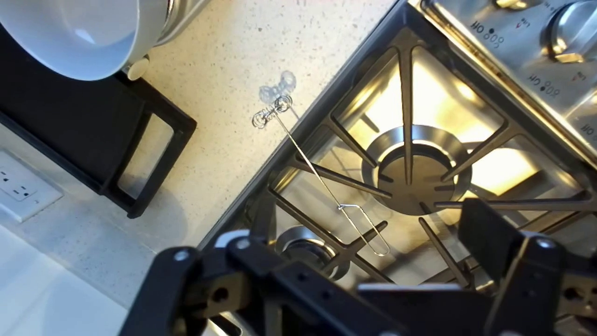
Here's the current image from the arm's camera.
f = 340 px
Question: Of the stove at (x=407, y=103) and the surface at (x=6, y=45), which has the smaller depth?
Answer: stove at (x=407, y=103)

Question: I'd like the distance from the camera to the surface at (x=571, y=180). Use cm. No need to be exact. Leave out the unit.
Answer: 33

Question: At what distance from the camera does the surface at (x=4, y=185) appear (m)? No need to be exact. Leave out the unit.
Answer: 0.63

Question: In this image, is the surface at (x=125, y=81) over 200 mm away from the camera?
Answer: yes

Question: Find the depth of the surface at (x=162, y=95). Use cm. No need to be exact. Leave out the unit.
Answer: 46

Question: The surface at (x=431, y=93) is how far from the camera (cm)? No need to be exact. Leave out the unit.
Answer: 37

